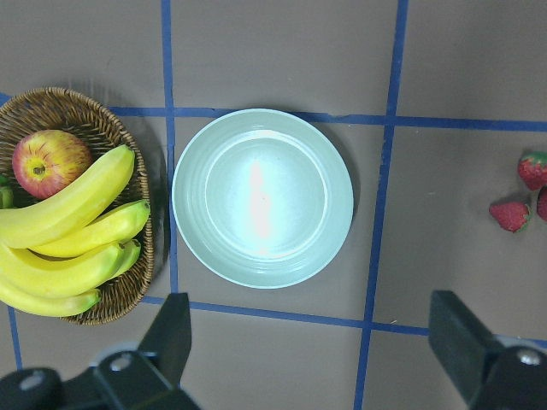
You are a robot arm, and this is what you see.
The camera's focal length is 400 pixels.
Which of the strawberry at x=514, y=215 or the plate at x=262, y=194 would leave more free room in a box after being packed? Answer: The strawberry.
If someone subtracted the length of the strawberry at x=514, y=215 from the length of the plate at x=262, y=194 and got a negative number, did they make an error? Answer: Yes.
Which way does the basket at x=49, y=107 travel if it's shoved inward, toward the photo's middle, left or right? Answer: Right.
